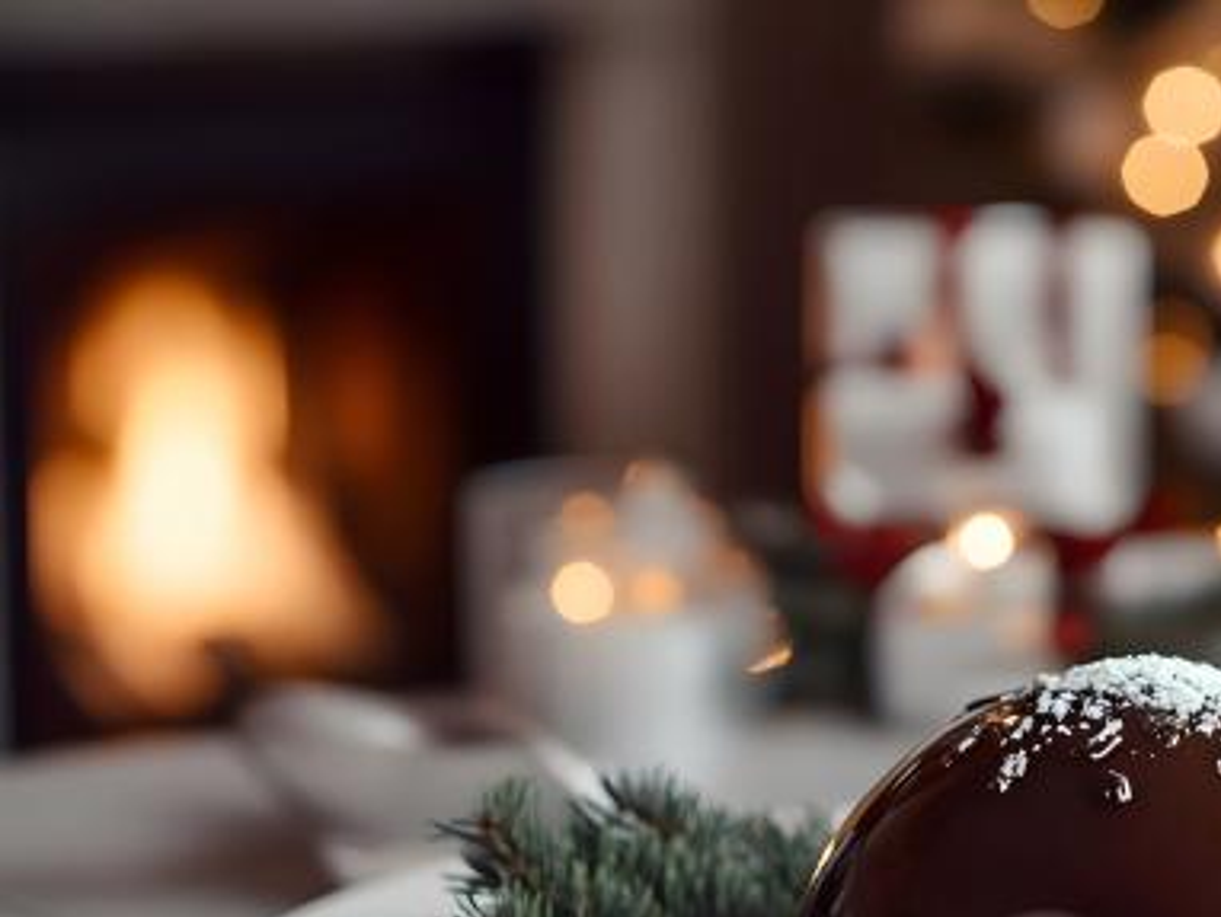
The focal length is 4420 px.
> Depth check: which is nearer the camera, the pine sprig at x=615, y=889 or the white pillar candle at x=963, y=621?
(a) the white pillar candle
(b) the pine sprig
b
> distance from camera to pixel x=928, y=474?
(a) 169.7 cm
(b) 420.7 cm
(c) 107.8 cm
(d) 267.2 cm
c
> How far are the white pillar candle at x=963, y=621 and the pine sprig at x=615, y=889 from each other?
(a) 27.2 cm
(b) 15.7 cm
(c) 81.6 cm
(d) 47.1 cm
a
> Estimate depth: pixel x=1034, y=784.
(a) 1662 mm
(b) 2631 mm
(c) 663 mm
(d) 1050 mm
c
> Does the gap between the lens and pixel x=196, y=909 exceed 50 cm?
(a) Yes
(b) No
a
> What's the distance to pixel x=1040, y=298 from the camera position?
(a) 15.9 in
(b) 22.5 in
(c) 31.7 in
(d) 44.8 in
d
